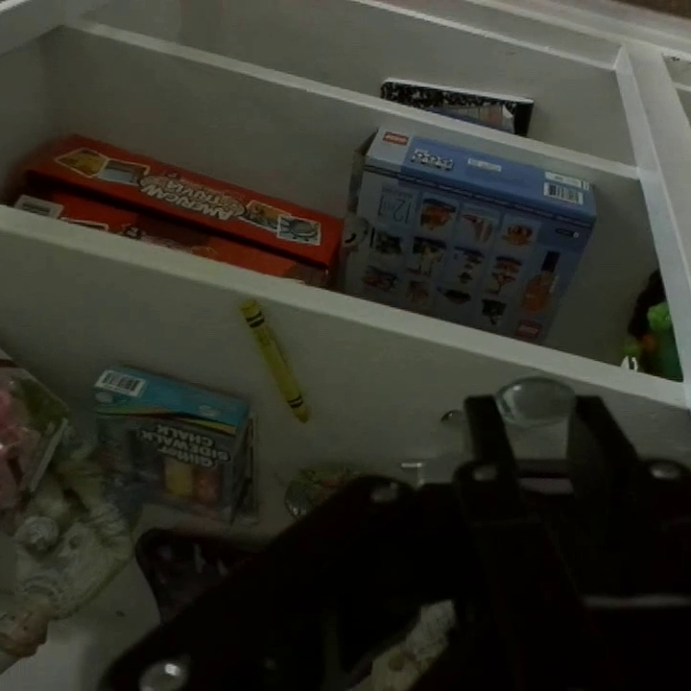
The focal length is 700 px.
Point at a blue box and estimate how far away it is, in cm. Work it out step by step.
Location: (471, 222)
Edge pixels: (350, 207), (577, 265)
Apparent size = sqrt((577 - 350)^2 + (265 - 207)^2) = 234 px
Real size: about 19.5 cm
Distance = focal length * real size / apparent size = 700 * 19.5 / 234 = 58.3 cm
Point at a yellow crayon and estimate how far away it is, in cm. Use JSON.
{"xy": [250, 308], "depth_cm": 37.3}
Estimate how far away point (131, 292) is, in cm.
38.6
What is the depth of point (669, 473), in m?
0.13
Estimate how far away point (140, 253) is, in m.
0.38
